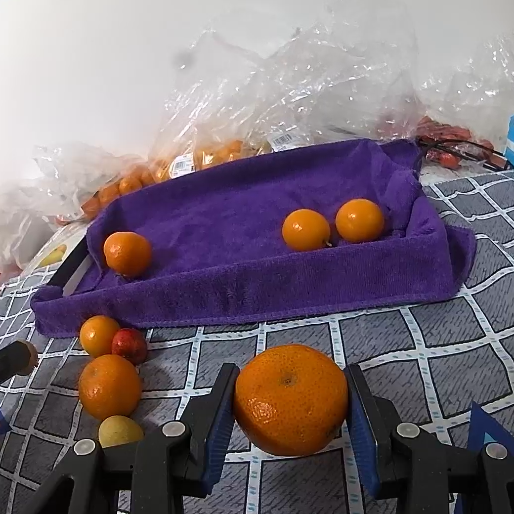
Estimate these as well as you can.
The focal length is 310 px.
How broad is the big orange? No need to be exact.
about 39 mm
between the small yellow fruit and the big orange which is further from camera
the small yellow fruit
